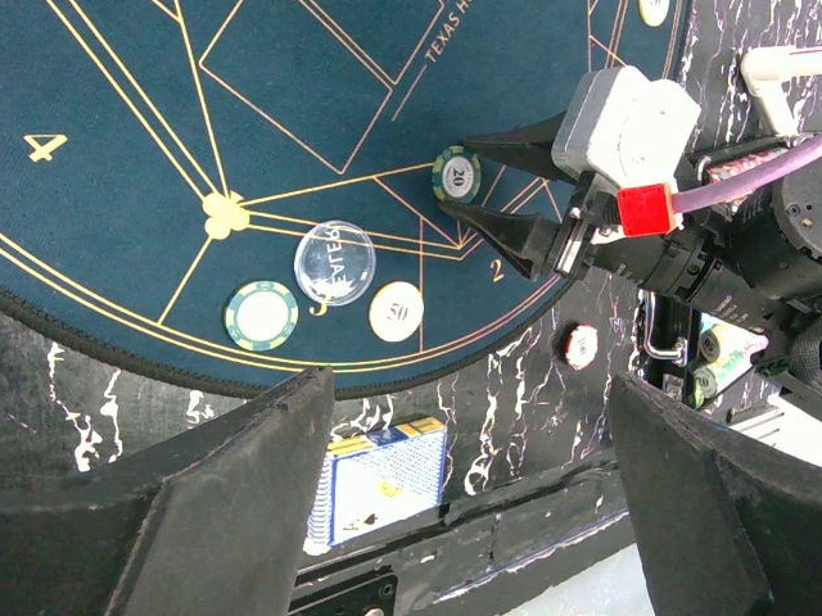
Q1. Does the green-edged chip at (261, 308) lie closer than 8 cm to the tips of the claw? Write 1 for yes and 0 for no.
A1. 0

